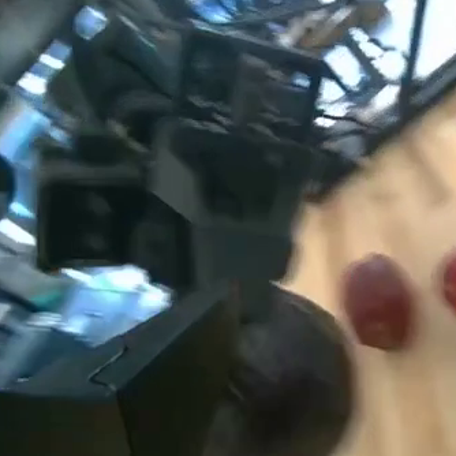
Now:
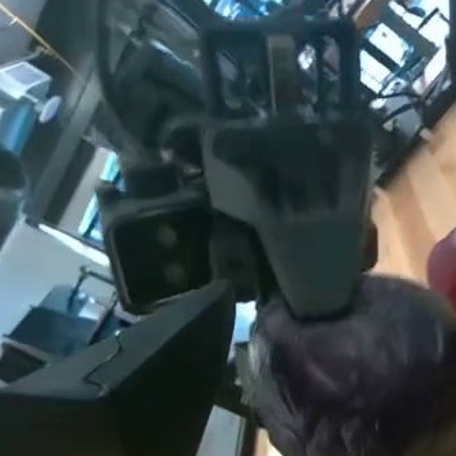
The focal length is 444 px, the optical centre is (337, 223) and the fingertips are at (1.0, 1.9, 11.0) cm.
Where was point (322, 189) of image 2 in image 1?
[259, 203]
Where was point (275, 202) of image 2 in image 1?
[213, 205]
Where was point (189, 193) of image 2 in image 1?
[131, 170]
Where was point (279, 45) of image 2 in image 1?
[252, 66]
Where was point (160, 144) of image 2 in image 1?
[113, 117]
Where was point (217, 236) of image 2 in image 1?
[146, 218]
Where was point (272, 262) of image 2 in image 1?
[196, 258]
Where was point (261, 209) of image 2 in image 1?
[199, 208]
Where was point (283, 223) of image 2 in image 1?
[216, 225]
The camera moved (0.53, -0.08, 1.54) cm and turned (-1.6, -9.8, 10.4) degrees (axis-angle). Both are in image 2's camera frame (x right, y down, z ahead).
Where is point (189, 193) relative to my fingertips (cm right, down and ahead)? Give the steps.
In image 1: (131, 170)
Lens distortion: small
Corrected for the turn = (131, 170) rotated by (1.6, 9.8, -10.4) degrees = (210, 190)
Disparity in x = 210 - 189 = 21 px
Pixels from centre = 210 - 337 = -127 px
Depth = (focal length * move right - pixels from centre * move ahead) / disparity = (444 * 0.53 - (-127) * 1.54) / 21 = (235.32 - (-195.58)) / 21 = 430.9 / 21 = 20.5 cm
Right of the camera = (x - centre x) * depth / focal length = (189 - 337) * 20.5 / 444 = -6.8 cm
Down from the camera = (y - centre y) * depth / focal length = (193 - 223) * 20.5 / 444 = -1.4 cm
Offset = (right, down, depth) - fingertips = (-6.8, -1.4, 20.5) - (1.0, 1.9, 11.0) = (-7.8, -3.3, 9.5) cm
Between the fingers? no
